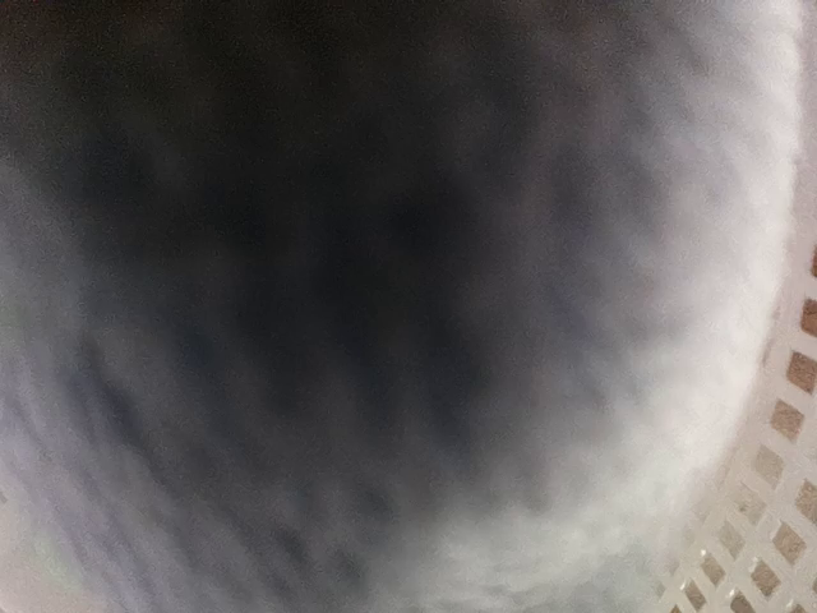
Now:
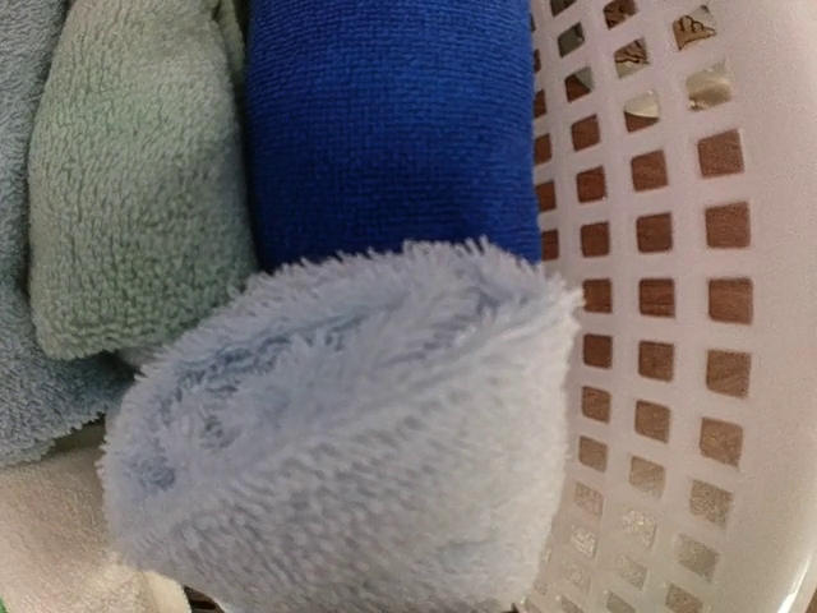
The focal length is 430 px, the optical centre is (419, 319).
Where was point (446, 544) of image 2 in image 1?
moved
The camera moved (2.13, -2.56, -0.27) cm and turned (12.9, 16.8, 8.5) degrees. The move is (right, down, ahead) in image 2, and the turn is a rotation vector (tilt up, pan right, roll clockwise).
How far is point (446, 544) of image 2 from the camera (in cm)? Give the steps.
In image 1: it moved, so can't triangulate
Depth ≈ 5.6 cm
